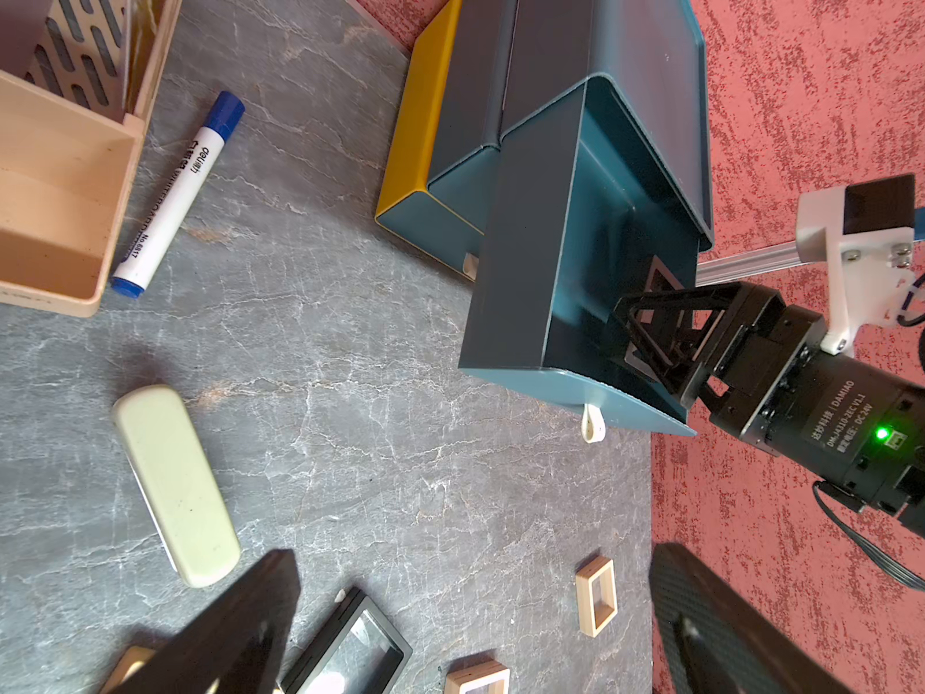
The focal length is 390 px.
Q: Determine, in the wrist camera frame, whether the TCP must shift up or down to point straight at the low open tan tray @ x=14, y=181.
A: up
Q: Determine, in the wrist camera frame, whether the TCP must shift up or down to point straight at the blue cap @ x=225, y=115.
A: up
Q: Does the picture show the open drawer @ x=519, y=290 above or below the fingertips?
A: above
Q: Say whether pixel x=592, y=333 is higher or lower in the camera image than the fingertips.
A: higher
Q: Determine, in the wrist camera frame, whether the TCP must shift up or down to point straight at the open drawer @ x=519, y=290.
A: up
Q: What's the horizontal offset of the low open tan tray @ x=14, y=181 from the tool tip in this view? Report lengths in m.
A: left 0.232
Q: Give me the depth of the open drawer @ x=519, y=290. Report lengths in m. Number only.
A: 0.196
